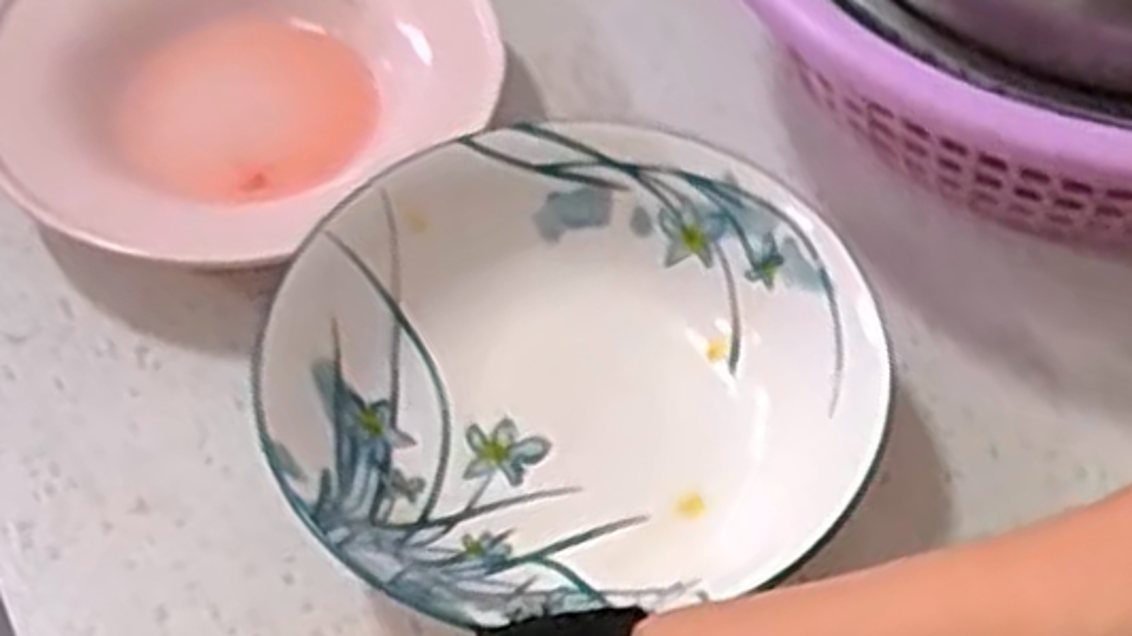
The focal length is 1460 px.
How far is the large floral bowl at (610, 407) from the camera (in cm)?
43.3
